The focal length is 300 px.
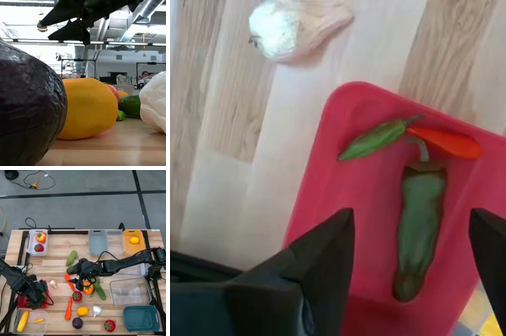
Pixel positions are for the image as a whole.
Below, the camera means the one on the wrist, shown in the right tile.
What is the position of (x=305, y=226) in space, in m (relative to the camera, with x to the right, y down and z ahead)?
(-0.024, 0.045, 0.239)

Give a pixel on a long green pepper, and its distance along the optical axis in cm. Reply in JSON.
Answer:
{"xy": [416, 225], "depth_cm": 20.8}

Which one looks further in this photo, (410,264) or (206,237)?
(206,237)

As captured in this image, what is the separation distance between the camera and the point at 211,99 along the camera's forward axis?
0.796 ft

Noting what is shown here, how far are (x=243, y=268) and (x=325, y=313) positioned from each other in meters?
0.228

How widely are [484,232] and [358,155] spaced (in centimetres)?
14.3

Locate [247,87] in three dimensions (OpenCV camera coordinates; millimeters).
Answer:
(-66, -60, 236)

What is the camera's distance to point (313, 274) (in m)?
0.065

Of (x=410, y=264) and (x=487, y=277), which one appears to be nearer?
(x=487, y=277)

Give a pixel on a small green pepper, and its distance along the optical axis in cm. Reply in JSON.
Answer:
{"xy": [374, 138], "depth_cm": 21.8}

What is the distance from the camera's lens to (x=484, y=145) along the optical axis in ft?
0.686

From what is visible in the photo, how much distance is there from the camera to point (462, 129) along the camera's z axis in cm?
21.5

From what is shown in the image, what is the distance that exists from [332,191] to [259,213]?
2.57 inches

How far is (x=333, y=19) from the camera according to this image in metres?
0.202

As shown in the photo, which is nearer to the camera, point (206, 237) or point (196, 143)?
point (196, 143)

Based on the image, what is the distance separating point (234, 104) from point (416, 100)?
0.449 feet

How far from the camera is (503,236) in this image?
7.5 centimetres

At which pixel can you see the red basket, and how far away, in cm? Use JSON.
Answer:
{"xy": [354, 178], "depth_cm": 24.1}

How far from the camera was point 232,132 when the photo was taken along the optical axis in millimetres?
247

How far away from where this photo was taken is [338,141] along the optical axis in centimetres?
23.2
